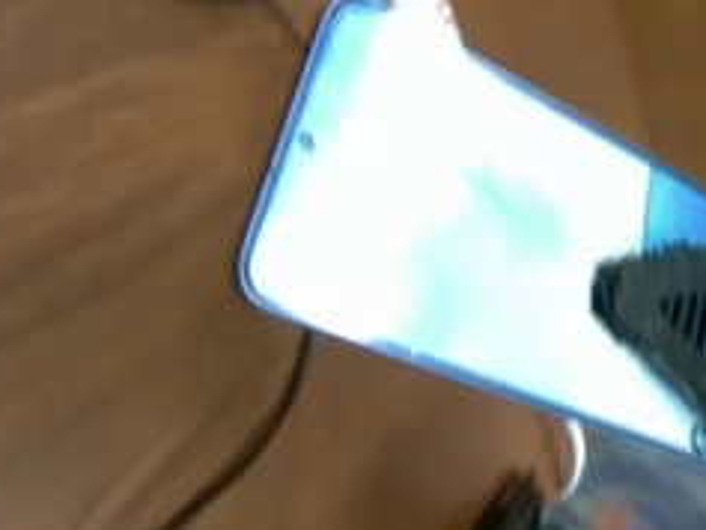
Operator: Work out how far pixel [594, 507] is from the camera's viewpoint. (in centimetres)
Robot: 123.7 centimetres
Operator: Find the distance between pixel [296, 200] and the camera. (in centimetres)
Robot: 21.6 centimetres
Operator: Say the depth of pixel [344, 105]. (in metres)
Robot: 0.222 metres
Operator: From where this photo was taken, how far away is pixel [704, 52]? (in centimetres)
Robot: 89.6 centimetres
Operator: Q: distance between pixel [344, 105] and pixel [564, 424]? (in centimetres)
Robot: 60.4 centimetres
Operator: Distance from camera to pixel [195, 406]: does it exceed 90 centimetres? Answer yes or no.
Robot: No
